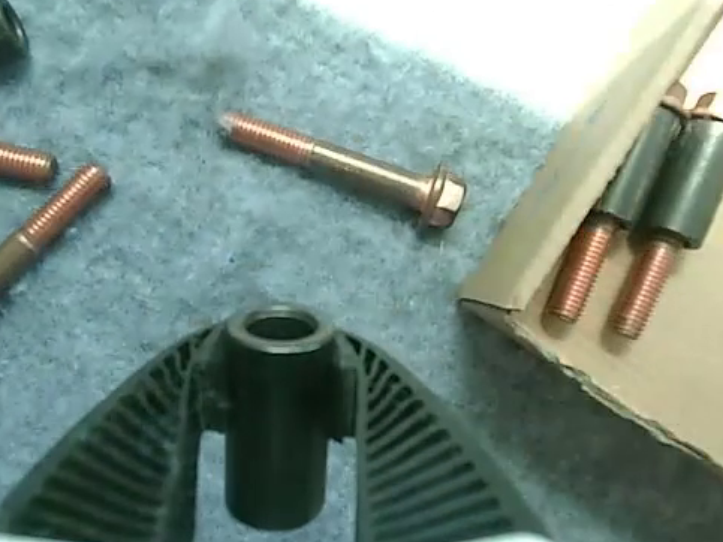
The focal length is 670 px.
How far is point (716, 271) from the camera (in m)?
0.204
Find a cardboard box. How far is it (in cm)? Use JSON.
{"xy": [693, 381], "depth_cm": 20.1}
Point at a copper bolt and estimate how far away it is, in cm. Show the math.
Pixel: (650, 271)
Edge pixels: (621, 335), (665, 238)
Size in the image = sqrt((665 - 621)**2 + (335 - 238)**2) = 107 px
True size ~ 3.0 cm
Distance from the camera = focal length * true size / size in the image = 670 * 3.0 / 107 = 18.8 cm
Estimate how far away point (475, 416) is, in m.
0.200
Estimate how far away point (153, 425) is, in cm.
9.8
